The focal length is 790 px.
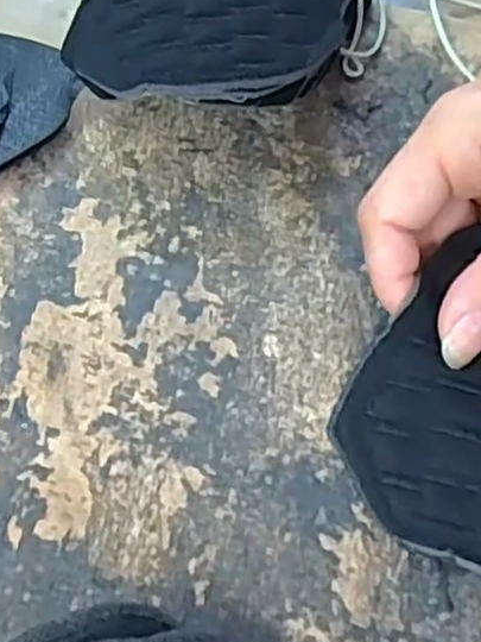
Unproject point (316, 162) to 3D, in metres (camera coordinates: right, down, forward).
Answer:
(0.029, -0.061, 0.302)

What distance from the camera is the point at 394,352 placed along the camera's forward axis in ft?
0.832

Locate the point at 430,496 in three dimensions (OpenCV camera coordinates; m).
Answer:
(0.054, 0.049, 0.247)

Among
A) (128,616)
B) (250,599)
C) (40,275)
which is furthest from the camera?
(40,275)

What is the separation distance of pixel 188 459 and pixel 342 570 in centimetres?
5.3

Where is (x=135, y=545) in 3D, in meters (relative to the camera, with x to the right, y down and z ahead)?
(-0.031, 0.064, 0.240)

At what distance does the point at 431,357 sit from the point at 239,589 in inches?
3.48

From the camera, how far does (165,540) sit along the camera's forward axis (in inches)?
9.51

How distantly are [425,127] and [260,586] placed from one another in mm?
141

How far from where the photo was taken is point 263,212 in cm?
29.0

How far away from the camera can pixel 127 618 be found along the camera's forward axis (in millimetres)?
205

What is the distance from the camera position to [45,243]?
10.81 inches

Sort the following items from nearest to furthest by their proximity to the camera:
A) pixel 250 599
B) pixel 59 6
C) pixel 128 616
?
pixel 128 616, pixel 250 599, pixel 59 6

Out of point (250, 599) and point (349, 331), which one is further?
point (349, 331)

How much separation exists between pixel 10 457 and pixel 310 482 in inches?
3.59

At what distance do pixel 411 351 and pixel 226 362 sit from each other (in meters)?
0.058

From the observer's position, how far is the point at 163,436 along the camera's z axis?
9.98 inches

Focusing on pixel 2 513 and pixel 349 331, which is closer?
pixel 2 513

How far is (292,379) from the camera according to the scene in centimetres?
26.5

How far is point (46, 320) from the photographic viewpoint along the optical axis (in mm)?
264

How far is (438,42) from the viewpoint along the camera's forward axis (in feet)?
1.085

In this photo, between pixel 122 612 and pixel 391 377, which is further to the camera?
pixel 391 377

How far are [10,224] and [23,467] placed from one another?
8.6 centimetres
